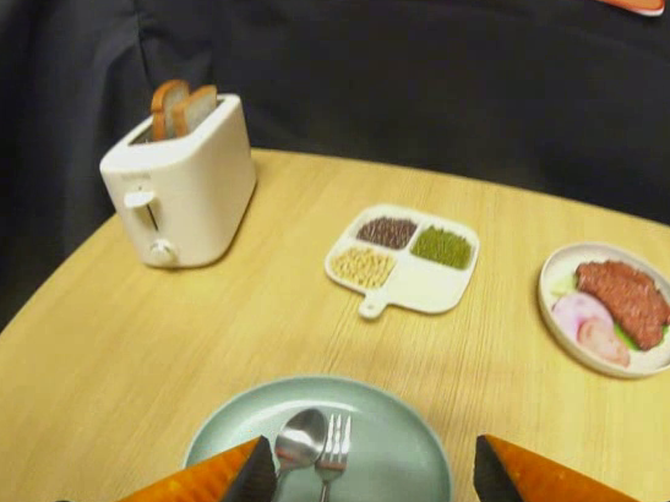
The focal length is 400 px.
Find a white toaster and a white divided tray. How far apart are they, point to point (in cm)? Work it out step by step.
White toaster: at (181, 186), depth ≈ 35.2 cm
White divided tray: at (403, 261), depth ≈ 46.2 cm
Gap in the image plane ≈ 23.6 cm
Depth gap = 46.2 − 35.2 = 11.0 cm
Straight-line distance = √(gap in the image plane² + depth gap²) = √(23.6² + 11.0²) = 26.0 cm
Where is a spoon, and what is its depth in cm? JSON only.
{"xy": [299, 440], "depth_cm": 29.2}
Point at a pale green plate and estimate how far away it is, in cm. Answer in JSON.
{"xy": [381, 498], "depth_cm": 26.4}
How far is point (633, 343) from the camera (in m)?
0.383
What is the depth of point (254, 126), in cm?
75.4
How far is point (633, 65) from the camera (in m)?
0.414
